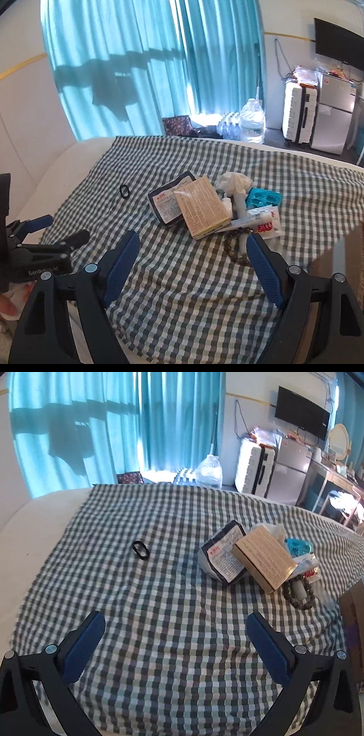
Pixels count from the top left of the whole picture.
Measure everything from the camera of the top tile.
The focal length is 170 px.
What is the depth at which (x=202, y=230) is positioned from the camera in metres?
0.280

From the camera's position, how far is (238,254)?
28.4 cm

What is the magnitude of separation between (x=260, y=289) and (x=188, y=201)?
20.4cm

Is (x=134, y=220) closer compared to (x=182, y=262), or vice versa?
(x=182, y=262)

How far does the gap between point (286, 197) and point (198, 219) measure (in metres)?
0.210

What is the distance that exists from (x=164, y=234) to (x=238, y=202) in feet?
0.548

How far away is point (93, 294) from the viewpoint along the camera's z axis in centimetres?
5.4

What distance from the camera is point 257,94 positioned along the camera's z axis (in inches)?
65.33

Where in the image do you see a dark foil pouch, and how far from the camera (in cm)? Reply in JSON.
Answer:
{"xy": [167, 203], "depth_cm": 36.3}

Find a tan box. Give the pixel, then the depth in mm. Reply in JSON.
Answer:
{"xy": [203, 205], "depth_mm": 306}

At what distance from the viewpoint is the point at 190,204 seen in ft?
1.034

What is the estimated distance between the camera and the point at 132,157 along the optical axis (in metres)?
0.570

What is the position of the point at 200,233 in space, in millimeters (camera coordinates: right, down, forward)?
(31, 88, 283)

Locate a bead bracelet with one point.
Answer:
(234, 246)

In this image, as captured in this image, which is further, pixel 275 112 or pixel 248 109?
pixel 275 112

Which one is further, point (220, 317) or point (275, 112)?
point (275, 112)

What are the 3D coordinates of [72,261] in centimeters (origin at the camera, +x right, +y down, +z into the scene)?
(-26.4, 18.3, 31.8)

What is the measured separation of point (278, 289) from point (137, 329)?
274 mm

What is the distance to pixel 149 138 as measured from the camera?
0.592 metres

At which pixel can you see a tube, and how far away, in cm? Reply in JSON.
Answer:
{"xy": [253, 217], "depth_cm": 28.8}

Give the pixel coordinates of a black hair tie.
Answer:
(124,191)

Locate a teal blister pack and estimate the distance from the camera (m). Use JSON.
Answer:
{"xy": [264, 199], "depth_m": 0.319}

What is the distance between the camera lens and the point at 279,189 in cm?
35.8
